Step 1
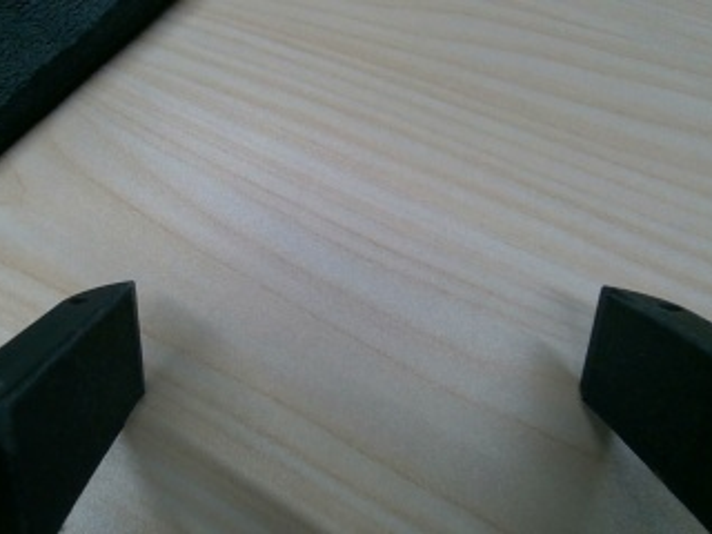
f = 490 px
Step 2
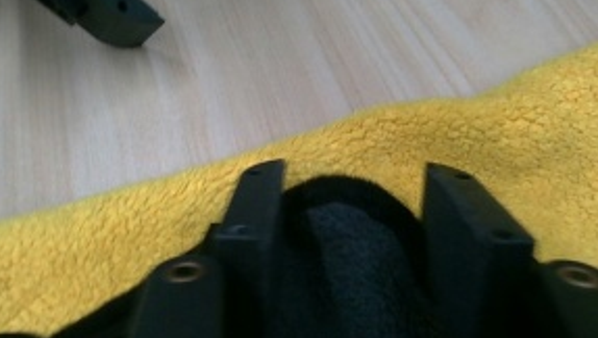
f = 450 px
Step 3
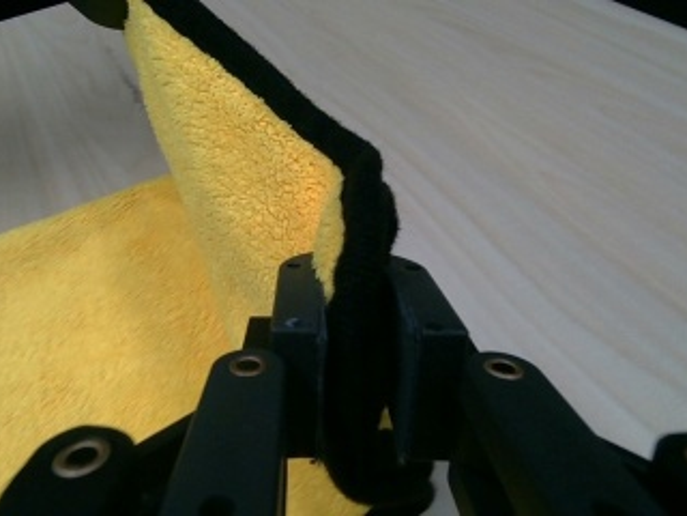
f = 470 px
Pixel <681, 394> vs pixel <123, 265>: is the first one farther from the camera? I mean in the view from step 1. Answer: Nope
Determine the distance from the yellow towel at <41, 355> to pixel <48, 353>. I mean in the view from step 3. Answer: Roughly 3 mm in a straight line.
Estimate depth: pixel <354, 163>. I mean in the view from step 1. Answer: It's about 128 mm away.
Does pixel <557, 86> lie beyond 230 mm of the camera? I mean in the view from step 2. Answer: Nope
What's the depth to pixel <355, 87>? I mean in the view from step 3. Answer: 298 mm.
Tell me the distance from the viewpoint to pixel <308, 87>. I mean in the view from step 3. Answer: The depth is 298 mm.
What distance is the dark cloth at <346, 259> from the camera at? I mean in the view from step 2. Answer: The dark cloth at <346, 259> sits about 85 mm away.
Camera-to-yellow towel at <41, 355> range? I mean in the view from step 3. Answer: Maybe 175 mm.
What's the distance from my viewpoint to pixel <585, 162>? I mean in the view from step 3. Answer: It's 251 mm away.
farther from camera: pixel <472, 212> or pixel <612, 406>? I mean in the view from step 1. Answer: Looks like pixel <472, 212>.
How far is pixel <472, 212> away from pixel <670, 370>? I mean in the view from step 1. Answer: I get 61 mm.
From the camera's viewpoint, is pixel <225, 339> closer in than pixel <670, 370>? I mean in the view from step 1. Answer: Nope
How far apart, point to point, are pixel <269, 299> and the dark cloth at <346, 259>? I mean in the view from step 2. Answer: Straight line: 19 mm.
